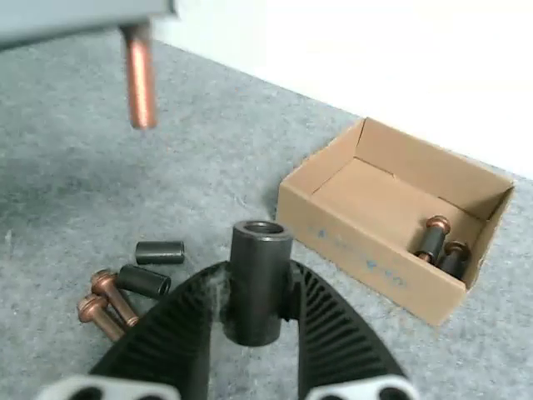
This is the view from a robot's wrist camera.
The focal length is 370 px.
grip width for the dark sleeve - 2 centimeters
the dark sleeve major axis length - 4 centimeters
